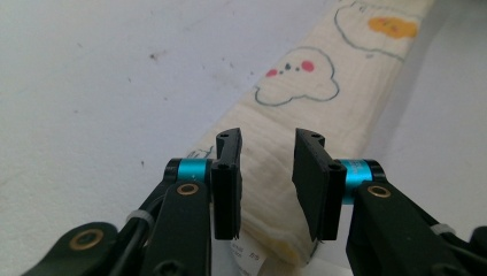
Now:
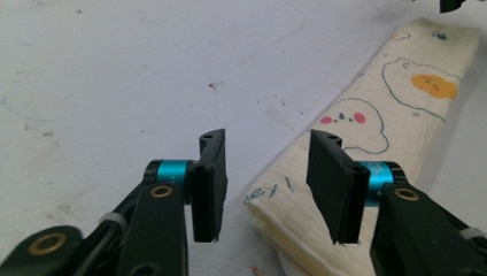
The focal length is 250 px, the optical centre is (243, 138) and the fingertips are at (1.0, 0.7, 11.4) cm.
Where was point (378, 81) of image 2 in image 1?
[330, 26]
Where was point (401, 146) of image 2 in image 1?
[352, 90]
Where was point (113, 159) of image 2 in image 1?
[41, 143]
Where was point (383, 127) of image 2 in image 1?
[333, 72]
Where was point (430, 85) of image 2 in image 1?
[387, 27]
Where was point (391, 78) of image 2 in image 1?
[344, 22]
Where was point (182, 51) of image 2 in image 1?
[120, 25]
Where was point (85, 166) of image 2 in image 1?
[9, 154]
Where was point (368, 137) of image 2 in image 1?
[316, 84]
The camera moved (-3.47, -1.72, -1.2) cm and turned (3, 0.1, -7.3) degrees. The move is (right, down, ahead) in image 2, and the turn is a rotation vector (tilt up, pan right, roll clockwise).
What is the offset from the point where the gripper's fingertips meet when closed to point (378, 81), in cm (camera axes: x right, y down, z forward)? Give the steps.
In image 1: (330, 26)
Lens distortion: small
With the camera's turn undone = (330, 26) rotated by (-3, -0.1, 7.3) degrees = (340, 53)
Parallax in x = 340 - 378 = -38 px
Pixels from centre = 340 - 243 = 97 px
Depth = (focal length * move right - pixels from centre * move ahead) / parallax = (250 * (-3.47) - 97 * (-1.2)) / (-38) = (-867.5 - (-116.4)) / (-38) = -751.1 / (-38) = 19.8 cm
Right of the camera = (x - centre x) * depth / focal length = (378 - 243) * 19.8 / 250 = 10.7 cm
Down from the camera = (y - centre y) * depth / focal length = (81 - 138) * 19.8 / 250 = -4.5 cm
From the fingertips = (right, down, depth) - fingertips = (10.7, -4.5, 19.8) - (1.0, 0.7, 11.4) = (9.7, -5.2, 8.4) cm
Between the fingers? no
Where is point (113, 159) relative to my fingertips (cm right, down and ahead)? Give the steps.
In image 1: (41, 143)
Lens distortion: small
With the camera's turn undone = (41, 143) rotated by (-3, -0.1, 7.3) degrees = (41, 130)
Parallax in x = 41 - 113 = -72 px
Pixels from centre = 41 - 243 = -202 px
Depth = (focal length * move right - pixels from centre * move ahead) / parallax = (250 * (-3.47) - (-202) * (-1.2)) / (-72) = (-867.5 - 242.4) / (-72) = -1109.9 / (-72) = 15.4 cm
Right of the camera = (x - centre x) * depth / focal length = (113 - 243) * 15.4 / 250 = -8.0 cm
Down from the camera = (y - centre y) * depth / focal length = (159 - 138) * 15.4 / 250 = 1.3 cm
From the fingertips = (right, down, depth) - fingertips = (-8.0, 1.3, 15.4) - (1.0, 0.7, 11.4) = (-9.0, 0.6, 4.0) cm
Between the fingers? no
